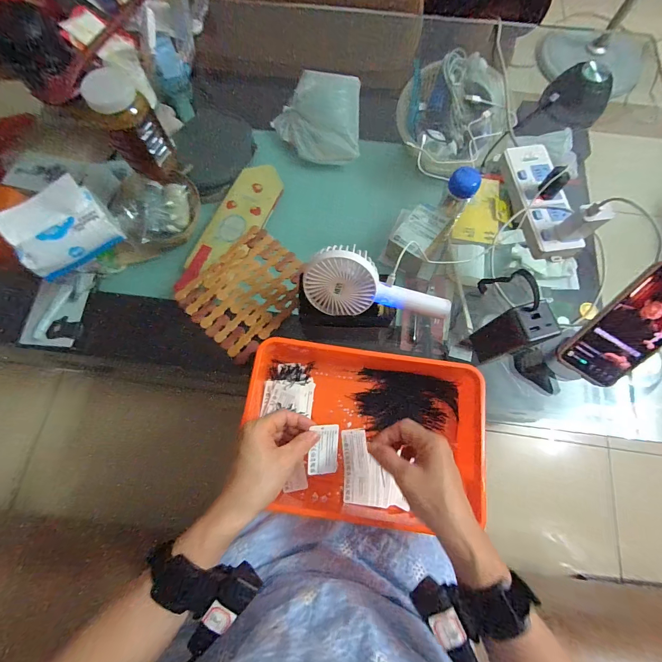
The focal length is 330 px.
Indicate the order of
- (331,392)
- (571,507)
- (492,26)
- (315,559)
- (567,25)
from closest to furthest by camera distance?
1. (315,559)
2. (331,392)
3. (492,26)
4. (571,507)
5. (567,25)

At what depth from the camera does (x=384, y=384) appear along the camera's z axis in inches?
19.84

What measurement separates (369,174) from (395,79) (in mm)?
238

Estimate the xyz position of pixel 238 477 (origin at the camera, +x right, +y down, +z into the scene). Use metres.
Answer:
(-0.087, 0.138, 0.311)

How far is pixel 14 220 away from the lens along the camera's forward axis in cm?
51.4

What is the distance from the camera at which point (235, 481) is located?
12.17 inches

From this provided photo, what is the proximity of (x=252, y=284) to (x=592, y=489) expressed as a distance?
1139mm

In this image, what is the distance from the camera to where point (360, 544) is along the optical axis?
451 millimetres

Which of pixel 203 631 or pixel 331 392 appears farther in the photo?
pixel 331 392

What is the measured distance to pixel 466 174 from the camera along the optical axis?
53.9 cm

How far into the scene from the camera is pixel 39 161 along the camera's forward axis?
0.730 meters

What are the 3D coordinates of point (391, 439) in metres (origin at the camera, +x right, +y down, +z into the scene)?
(0.066, 0.118, 0.359)

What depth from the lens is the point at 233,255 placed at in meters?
0.570

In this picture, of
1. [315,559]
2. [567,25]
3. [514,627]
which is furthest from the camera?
[567,25]

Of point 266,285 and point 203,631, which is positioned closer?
point 203,631

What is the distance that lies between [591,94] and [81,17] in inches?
44.19

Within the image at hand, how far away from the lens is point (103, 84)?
0.474 meters

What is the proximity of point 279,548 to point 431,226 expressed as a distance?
644 mm

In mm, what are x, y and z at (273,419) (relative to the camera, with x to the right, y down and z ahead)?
(-63, 96, 357)

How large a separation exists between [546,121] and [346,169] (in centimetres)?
50.2

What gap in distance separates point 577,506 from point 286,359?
3.543 feet

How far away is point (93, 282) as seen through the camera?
71.6cm

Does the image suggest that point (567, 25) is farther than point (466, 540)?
Yes
